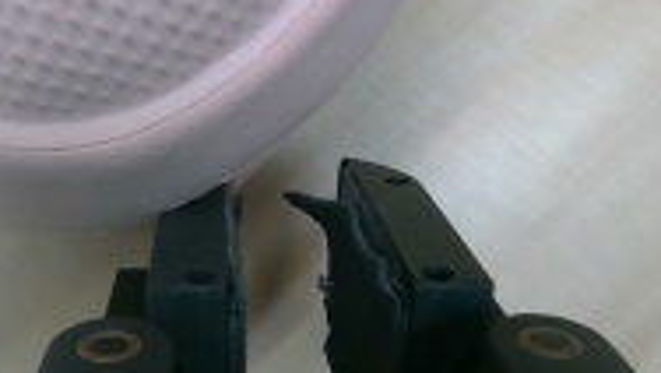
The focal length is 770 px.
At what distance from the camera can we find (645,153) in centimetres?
13.1

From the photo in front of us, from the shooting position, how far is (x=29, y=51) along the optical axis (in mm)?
86

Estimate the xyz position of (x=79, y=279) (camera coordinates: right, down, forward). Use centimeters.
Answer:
(-3.9, 1.4, 11.5)

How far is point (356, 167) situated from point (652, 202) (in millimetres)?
56

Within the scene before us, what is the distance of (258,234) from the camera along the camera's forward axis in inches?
4.71

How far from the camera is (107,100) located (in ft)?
0.259

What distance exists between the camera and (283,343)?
0.120m

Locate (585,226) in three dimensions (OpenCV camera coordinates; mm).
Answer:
(41, 7, 129)

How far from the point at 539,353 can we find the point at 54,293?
7.4cm

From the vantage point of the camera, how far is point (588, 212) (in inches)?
5.09

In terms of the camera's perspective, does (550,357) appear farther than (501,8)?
No

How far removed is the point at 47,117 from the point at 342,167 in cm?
5.0

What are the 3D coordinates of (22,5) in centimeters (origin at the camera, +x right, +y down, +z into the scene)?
(-3.5, -2.0, 8.4)

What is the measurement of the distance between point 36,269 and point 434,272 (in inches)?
2.57

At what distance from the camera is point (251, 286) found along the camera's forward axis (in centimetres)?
11.9

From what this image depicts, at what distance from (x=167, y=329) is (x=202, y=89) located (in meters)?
0.025

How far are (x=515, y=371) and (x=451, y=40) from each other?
0.217 ft

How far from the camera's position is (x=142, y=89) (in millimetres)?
79

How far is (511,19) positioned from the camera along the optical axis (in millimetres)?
126
